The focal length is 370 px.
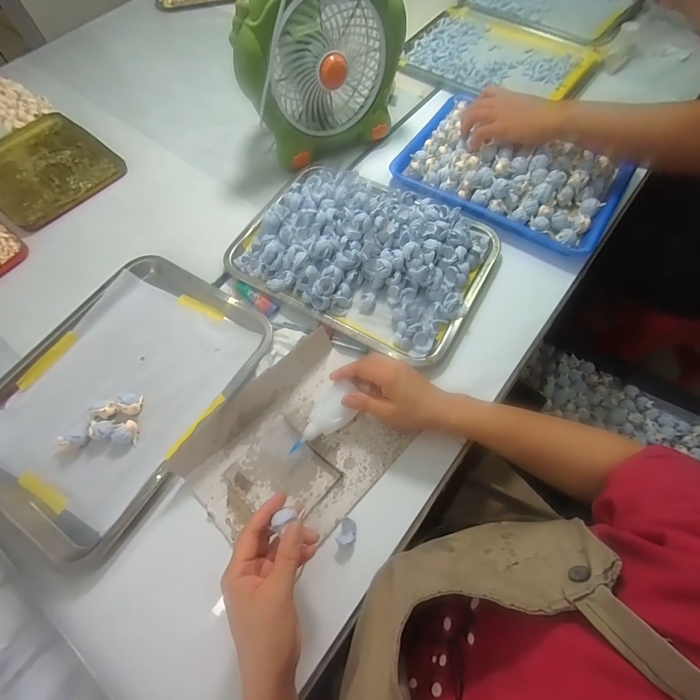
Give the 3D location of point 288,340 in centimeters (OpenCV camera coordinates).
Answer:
(-8.2, -1.3, 49.5)

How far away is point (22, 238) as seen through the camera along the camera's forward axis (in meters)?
0.594

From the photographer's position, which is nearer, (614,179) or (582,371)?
(614,179)

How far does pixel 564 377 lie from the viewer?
0.801 meters

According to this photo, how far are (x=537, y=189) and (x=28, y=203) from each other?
2.728 ft

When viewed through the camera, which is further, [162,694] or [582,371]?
[582,371]

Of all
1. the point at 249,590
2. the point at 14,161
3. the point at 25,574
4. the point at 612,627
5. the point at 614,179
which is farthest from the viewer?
the point at 14,161

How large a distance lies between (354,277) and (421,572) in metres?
0.368

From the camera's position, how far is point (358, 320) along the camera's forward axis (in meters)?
0.522

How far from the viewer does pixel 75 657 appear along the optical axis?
35.5 centimetres

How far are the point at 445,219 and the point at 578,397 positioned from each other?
1.655 feet

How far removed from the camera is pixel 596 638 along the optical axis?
20.3 cm

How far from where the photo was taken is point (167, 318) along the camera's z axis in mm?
522

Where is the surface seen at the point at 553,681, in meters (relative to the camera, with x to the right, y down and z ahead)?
(0.112, 0.182, 0.205)

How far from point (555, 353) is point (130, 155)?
930 mm

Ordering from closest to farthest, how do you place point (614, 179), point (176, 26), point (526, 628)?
point (526, 628) < point (614, 179) < point (176, 26)

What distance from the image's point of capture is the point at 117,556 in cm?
39.4

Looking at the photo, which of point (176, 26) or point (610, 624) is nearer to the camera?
point (610, 624)

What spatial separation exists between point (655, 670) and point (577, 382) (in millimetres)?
723

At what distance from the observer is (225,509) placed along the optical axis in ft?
1.357

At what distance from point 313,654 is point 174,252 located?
0.557 meters

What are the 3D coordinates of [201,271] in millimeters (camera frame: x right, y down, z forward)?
(-228, -121, 574)

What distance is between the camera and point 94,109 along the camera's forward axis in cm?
76.2
